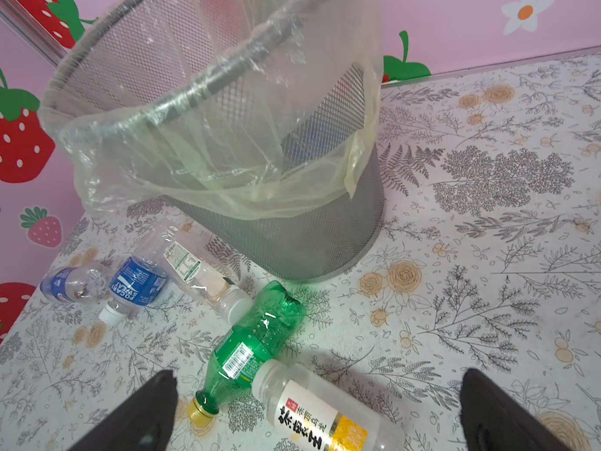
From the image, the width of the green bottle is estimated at 5 cm.
